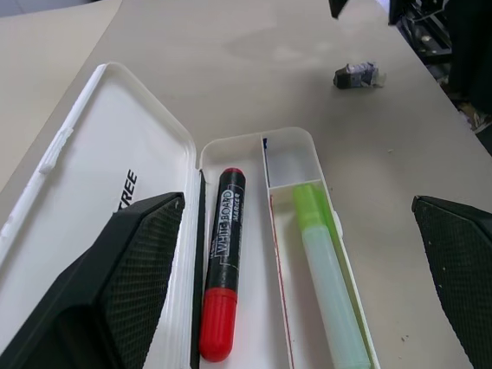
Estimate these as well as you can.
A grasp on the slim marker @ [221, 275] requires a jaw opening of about 0.6 inches.
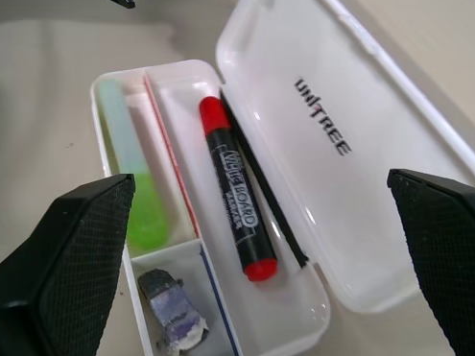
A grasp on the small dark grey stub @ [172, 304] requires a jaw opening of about 0.7 inches.
